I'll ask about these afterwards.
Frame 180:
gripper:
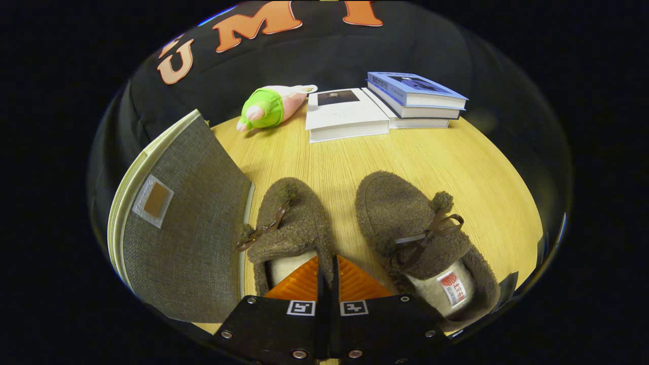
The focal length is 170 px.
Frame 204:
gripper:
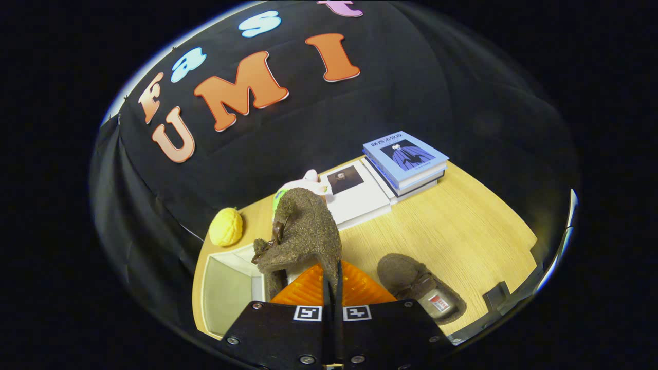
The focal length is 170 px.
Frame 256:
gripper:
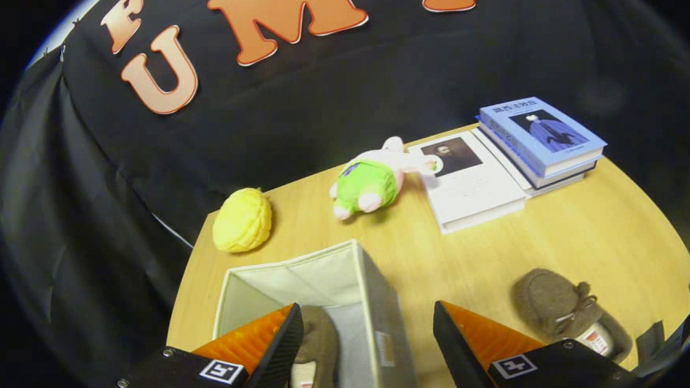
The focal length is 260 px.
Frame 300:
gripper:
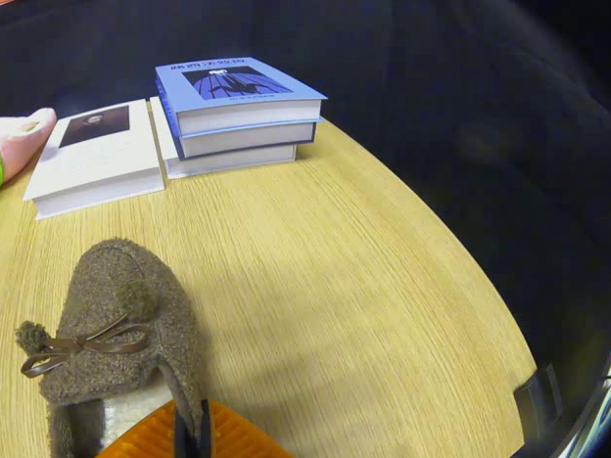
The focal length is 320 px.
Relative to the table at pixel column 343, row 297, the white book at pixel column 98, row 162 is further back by 2.2 inches.
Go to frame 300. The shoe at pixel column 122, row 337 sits 4.8 inches from the camera.
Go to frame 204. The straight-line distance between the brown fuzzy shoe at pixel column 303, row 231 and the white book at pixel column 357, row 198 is 13.0 inches.
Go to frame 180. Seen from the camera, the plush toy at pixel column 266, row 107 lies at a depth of 11.7 inches.
